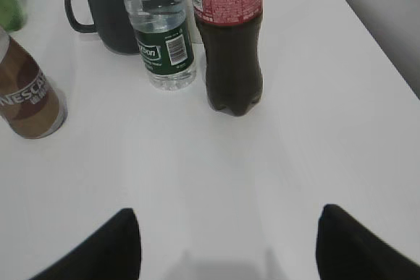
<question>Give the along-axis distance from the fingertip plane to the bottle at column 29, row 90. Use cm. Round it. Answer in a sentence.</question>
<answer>The fingertips would draw even with the bottle at column 29, row 90 after a forward move of 22 cm.</answer>
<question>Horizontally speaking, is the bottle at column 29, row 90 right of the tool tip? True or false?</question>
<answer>false</answer>
